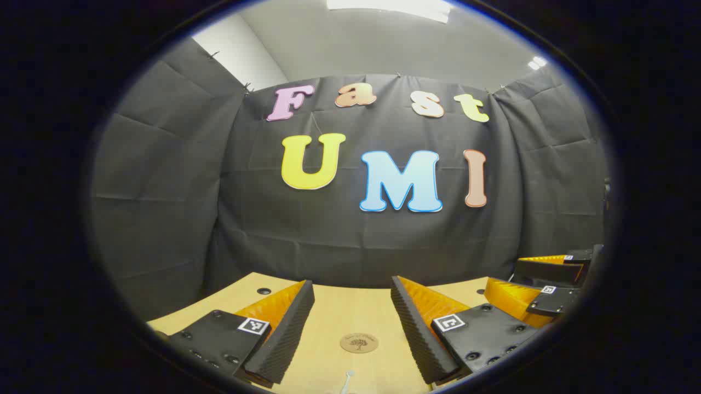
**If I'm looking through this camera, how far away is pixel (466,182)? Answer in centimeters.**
71.3 cm

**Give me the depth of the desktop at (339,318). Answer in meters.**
0.450 m

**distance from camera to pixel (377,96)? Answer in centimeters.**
77.7 cm

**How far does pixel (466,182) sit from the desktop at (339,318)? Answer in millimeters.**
839 mm

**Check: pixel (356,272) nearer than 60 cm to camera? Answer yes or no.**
No

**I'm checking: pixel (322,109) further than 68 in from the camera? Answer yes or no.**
No

